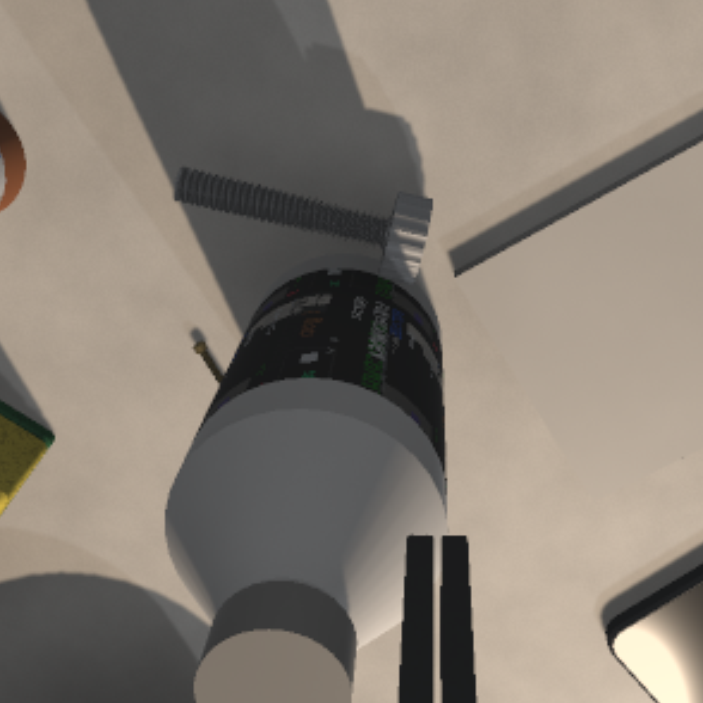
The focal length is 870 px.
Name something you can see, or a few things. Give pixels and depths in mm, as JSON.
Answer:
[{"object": "tile", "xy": [656, 314], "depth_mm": 293}, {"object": "bolt", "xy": [266, 204], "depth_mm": 276}, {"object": "bottle", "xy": [309, 496], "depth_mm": 194}]

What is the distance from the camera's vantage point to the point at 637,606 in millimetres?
351

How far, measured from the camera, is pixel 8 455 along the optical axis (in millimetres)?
318

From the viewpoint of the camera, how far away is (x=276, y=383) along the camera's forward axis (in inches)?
8.58

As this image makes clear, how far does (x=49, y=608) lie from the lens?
37.7 centimetres

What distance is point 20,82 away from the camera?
0.283m

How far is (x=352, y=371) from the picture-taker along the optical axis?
0.223 meters
